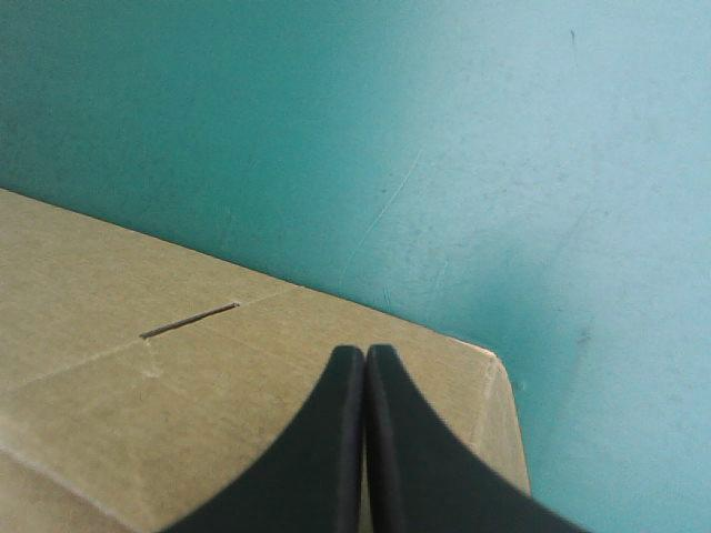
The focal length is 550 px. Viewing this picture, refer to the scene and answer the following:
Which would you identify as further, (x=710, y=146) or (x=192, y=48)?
(x=192, y=48)

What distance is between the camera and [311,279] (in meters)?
0.293

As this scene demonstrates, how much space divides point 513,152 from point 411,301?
0.089 meters

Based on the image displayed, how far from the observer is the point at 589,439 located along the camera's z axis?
0.839 feet

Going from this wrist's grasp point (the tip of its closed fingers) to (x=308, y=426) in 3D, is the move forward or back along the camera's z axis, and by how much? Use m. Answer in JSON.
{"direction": "back", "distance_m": 0.037}

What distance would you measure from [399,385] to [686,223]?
209 millimetres

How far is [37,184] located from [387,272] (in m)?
0.224

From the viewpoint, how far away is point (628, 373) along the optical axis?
0.253 m

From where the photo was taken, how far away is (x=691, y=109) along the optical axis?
0.250 meters

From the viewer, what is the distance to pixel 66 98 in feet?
1.104

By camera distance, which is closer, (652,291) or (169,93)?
(652,291)

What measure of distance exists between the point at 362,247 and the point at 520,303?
3.27 inches

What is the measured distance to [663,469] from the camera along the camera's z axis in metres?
0.248

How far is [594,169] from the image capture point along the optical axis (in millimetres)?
259

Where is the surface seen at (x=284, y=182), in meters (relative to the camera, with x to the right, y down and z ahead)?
(-0.038, -0.032, 0.299)

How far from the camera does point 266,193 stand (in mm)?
301

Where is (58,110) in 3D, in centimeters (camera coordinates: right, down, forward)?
(-18.0, -7.9, 33.8)

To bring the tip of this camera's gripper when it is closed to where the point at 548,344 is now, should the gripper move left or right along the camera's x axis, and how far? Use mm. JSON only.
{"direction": "right", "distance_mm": 90}

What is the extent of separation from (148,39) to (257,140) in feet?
0.307

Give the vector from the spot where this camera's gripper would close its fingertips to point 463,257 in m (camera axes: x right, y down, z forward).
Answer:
(0.053, -0.024, 0.151)

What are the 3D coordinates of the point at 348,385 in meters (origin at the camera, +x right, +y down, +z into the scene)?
(-0.001, 0.026, 0.098)

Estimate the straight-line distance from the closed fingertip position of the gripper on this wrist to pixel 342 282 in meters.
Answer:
0.166

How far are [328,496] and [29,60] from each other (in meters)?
0.371

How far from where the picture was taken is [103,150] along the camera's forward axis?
1.078 feet
